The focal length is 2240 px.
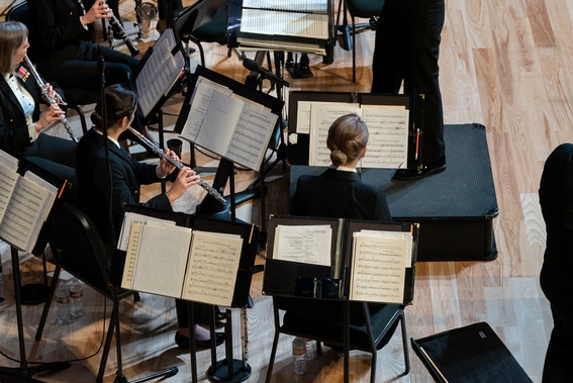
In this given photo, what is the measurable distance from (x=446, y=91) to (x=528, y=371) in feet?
13.1

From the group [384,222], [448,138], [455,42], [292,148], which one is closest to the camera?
[384,222]

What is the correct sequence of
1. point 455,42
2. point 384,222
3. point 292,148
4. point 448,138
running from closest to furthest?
point 384,222
point 292,148
point 448,138
point 455,42

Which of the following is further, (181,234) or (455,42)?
(455,42)

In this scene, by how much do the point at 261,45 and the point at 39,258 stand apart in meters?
1.68

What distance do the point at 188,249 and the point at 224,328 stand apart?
6.94ft

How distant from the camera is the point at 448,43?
47.8ft

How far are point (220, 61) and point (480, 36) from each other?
1718 millimetres

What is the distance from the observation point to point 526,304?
1063 cm

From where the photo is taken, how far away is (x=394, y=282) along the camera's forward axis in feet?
26.3

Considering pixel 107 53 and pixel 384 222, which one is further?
pixel 107 53

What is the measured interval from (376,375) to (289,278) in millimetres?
1951

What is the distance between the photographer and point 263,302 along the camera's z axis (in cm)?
1079

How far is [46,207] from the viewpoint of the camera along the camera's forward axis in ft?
28.3

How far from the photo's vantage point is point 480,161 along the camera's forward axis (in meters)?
11.8

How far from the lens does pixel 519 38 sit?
14595 millimetres

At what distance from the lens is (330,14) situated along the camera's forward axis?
443 inches

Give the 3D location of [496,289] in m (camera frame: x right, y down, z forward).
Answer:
(1.02, 0.47, 10.82)

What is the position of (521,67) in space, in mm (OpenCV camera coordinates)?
(1478, -781, 14020)

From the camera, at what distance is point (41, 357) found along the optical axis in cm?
1015

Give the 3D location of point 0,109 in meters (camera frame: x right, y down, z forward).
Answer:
(-1.37, -0.39, 10.82)

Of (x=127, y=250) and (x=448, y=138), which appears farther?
(x=448, y=138)

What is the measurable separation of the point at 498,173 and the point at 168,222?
435 centimetres
